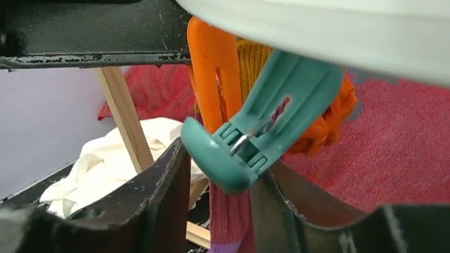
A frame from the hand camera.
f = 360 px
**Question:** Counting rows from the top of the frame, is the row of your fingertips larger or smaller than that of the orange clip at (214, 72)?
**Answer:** Larger

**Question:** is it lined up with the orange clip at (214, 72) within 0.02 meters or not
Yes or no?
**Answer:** No

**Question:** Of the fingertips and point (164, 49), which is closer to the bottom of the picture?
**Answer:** The fingertips

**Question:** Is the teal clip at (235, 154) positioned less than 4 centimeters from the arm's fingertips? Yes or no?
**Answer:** No

